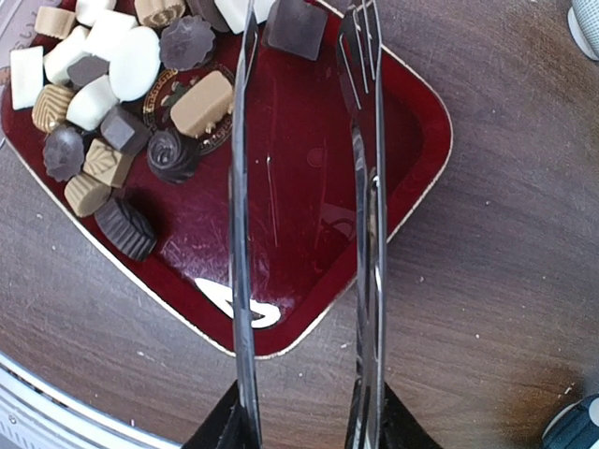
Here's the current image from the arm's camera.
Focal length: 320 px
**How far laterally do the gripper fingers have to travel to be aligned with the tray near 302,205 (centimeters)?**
left by 0.3

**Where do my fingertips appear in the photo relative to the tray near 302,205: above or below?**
Below.

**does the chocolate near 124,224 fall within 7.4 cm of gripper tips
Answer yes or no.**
No.

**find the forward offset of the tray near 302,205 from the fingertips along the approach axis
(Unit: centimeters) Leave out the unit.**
8.9

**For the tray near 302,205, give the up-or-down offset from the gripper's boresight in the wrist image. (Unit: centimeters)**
up by 3.0

